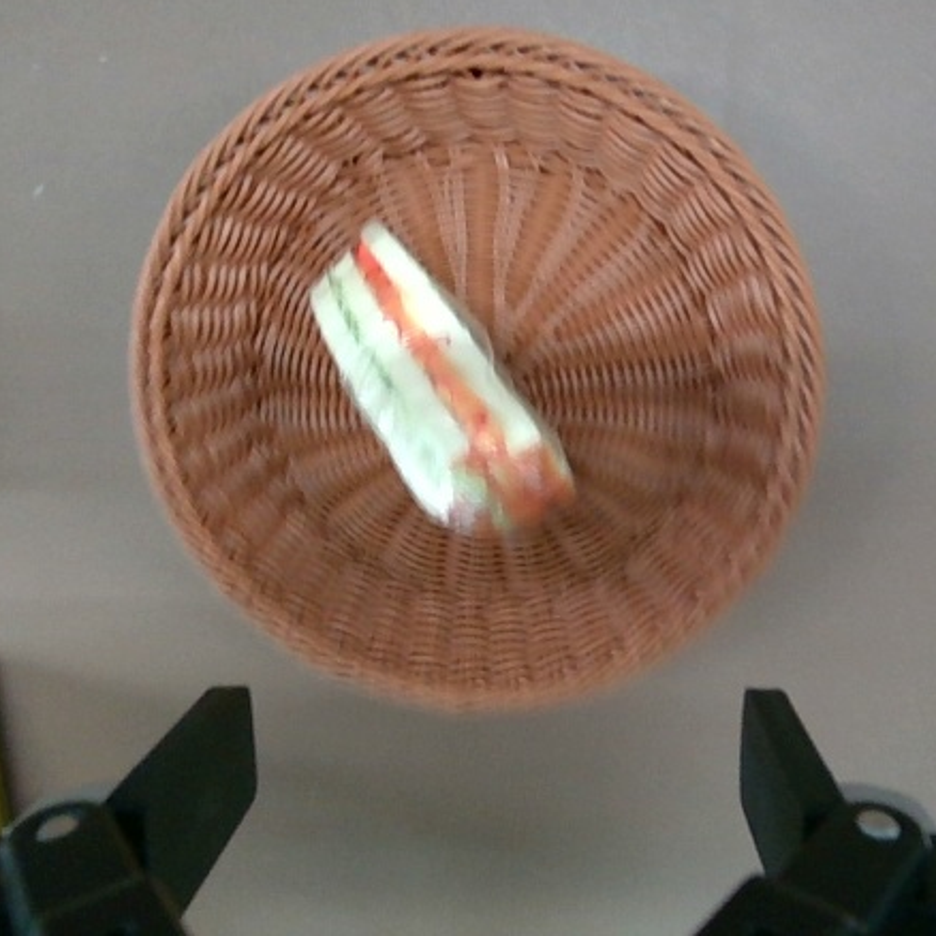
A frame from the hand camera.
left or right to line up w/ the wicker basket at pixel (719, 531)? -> right
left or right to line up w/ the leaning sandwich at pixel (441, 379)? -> left
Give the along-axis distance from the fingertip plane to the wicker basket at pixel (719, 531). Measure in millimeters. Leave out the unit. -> 212
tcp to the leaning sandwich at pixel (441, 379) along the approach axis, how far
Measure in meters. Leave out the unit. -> 0.152
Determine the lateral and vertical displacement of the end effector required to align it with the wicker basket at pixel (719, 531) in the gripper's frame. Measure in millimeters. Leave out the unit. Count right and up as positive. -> [83, -27]
